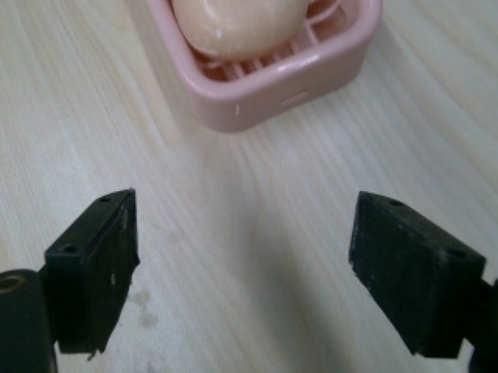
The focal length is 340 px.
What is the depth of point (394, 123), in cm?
15.2
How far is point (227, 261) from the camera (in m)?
0.150
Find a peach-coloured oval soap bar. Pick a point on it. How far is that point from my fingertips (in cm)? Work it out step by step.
Where the fingertips would meet: at (237, 205), depth ≈ 11.2 cm
Peach-coloured oval soap bar: at (235, 30), depth ≈ 12.8 cm
Forward = object depth - fingertip depth = 12.8 - 11.2 = 1.6 cm
Right of the fingertips ≈ 0.1 cm
Down from the fingertips ≈ -6.6 cm
Distance = √(forward² + right² + down²) = √(1.6² + 0.1² + (-6.6)²) = 6.8 cm
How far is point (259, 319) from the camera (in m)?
0.144
